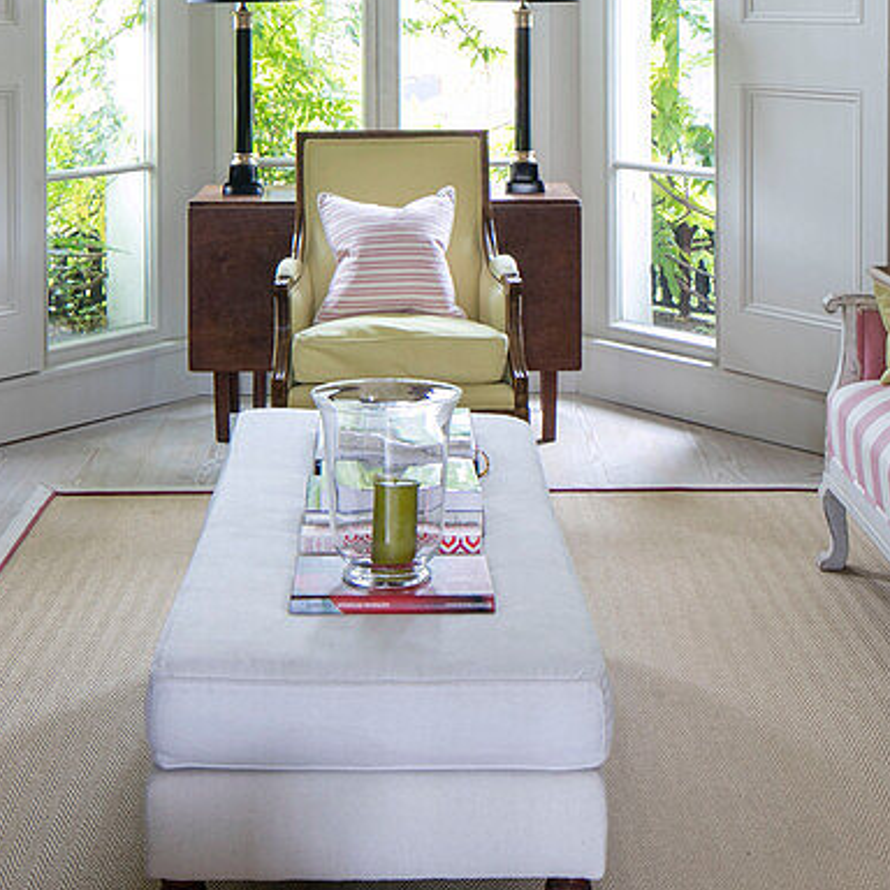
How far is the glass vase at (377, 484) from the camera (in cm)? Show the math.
Opposite edges: (386, 378), (386, 589)
Actual size: about 32.5 cm
Size in pixels = 589 - 378 = 211 px
Focal length: about 1910 px
Distance from the camera = focal length * actual size / size in pixels = 1910 * 32.5 / 211 = 294.2 cm
